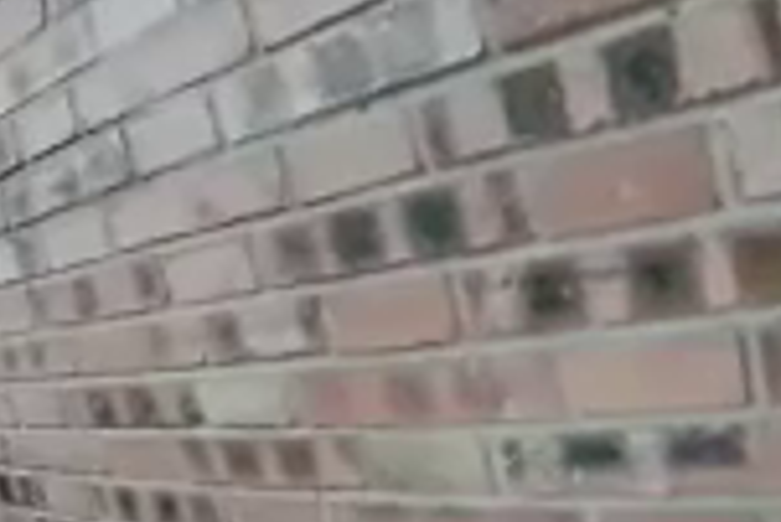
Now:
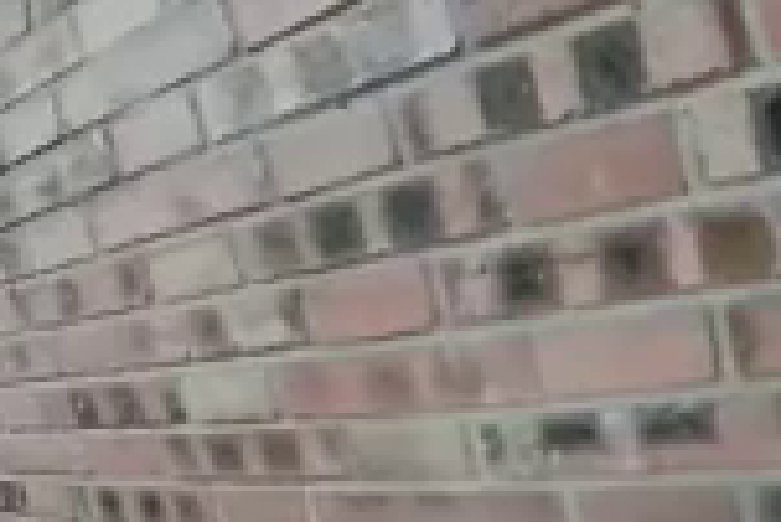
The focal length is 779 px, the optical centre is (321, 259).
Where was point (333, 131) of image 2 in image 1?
[352, 136]
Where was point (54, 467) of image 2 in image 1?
[71, 465]
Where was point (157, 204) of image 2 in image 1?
[174, 205]
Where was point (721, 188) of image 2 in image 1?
[757, 205]
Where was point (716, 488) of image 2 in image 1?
[743, 512]
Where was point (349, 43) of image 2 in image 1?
[369, 45]
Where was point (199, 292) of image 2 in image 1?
[215, 295]
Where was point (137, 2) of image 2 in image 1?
out of view
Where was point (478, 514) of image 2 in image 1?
out of view
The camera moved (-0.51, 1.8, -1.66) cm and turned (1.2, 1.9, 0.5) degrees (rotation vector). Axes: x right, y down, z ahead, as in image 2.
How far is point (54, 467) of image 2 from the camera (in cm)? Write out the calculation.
Match in image 1: (71, 465)
Lens distortion: too large to triangulate
Estimated depth ≈ 90.6 cm
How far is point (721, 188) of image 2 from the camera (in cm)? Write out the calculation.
Match in image 1: (757, 205)
Lens distortion: too large to triangulate
Estimated depth ≈ 42.9 cm
